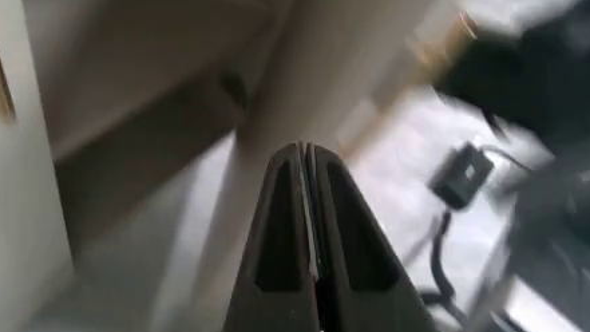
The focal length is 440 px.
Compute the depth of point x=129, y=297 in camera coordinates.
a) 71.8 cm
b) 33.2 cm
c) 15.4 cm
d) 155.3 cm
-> a
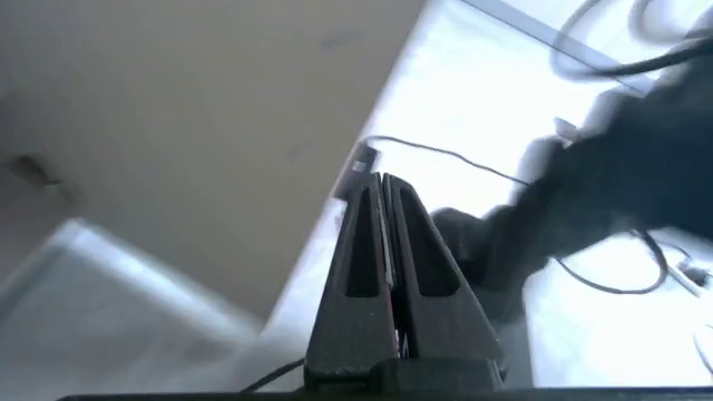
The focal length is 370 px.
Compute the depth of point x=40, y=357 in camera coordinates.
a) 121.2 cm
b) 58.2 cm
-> b
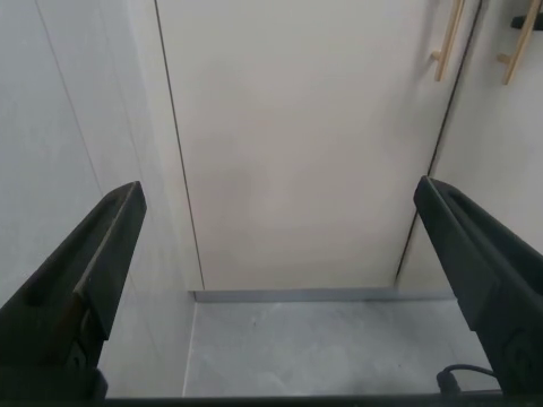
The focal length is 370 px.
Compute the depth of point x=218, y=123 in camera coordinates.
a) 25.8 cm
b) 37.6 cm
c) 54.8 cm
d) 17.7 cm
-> c
